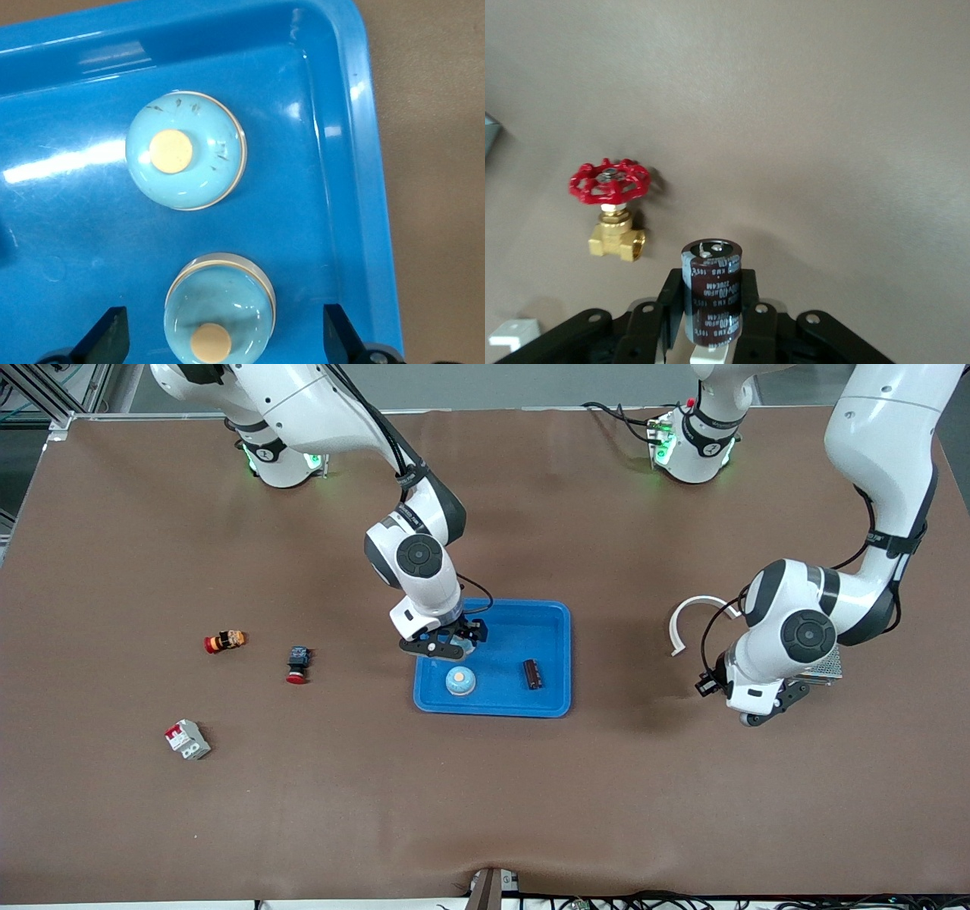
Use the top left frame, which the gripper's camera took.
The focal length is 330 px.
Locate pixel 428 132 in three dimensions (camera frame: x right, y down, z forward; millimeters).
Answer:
(103, -28, 183)

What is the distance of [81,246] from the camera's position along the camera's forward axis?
203 mm

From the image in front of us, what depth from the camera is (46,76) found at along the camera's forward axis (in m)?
0.188

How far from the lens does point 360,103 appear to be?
0.155 m

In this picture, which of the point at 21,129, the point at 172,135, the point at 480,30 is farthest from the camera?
the point at 21,129

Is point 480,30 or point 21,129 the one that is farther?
point 21,129

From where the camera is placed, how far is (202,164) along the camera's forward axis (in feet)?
0.511

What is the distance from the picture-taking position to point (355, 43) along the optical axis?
0.153 metres

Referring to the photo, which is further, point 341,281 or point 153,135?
point 341,281

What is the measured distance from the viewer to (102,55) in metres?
0.176

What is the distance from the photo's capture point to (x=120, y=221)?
0.200 meters

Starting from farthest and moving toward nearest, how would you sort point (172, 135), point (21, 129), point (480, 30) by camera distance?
point (21, 129)
point (480, 30)
point (172, 135)

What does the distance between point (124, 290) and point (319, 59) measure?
17.5 centimetres

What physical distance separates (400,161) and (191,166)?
11.7 cm

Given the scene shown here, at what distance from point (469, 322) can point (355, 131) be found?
0.450 feet

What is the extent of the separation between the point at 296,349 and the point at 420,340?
0.242 feet

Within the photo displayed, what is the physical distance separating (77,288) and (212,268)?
94 mm

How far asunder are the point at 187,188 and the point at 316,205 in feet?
0.246

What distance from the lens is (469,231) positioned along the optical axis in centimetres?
18.5

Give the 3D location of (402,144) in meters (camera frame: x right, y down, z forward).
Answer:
(0.090, -0.021, 0.185)

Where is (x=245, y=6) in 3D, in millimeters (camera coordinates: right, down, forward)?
(1, -82, 157)

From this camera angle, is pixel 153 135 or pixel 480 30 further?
pixel 480 30

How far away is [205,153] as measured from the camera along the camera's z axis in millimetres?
155
